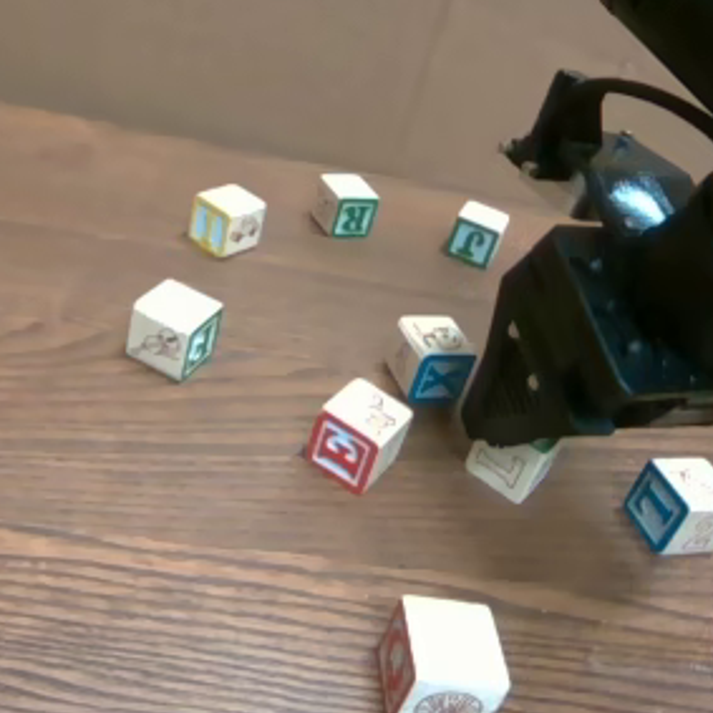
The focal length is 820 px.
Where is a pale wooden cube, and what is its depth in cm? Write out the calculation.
Location: (172, 338)
Opposite edges: (154, 369), (191, 289)
Size in the image = √((191 − 154)² + (369 − 289)²) = 88 px
Actual size ≈ 4.0 cm
Distance = focal length × actual size ÷ size in the image = 820 × 4.0 ÷ 88 = 37.3 cm
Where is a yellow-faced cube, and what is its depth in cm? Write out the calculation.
Location: (228, 207)
Opposite edges: (220, 256), (234, 184)
Size in the image = √((234 − 220)² + (256 − 184)²) = 73 px
Actual size ≈ 4.2 cm
Distance = focal length × actual size ÷ size in the image = 820 × 4.2 ÷ 73 = 47.2 cm
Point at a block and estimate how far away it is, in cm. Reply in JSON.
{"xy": [681, 505], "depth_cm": 33.8}
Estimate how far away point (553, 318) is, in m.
0.286
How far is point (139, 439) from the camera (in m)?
0.336
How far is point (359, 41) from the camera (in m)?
0.586
